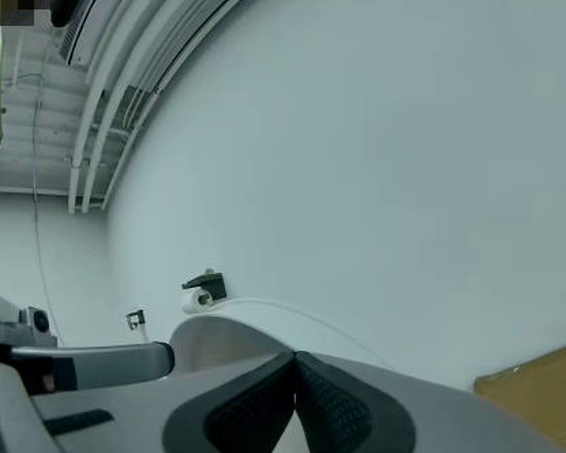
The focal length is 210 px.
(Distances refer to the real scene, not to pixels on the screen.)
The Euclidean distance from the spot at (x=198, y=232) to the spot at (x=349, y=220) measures sixty-six centimetres.
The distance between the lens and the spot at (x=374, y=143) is forty-seven centimetres.
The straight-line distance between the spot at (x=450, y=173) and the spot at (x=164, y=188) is one hundred twenty-nine centimetres.
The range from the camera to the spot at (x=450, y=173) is thirty-six centimetres.
